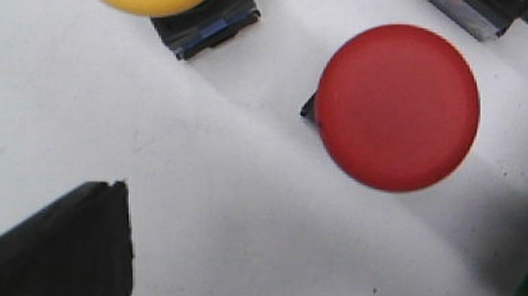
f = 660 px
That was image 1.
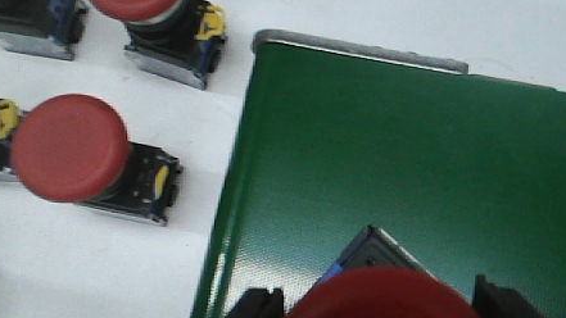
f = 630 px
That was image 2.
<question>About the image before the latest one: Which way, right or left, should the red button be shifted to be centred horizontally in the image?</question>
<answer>left</answer>
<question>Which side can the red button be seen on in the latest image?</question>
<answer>left</answer>
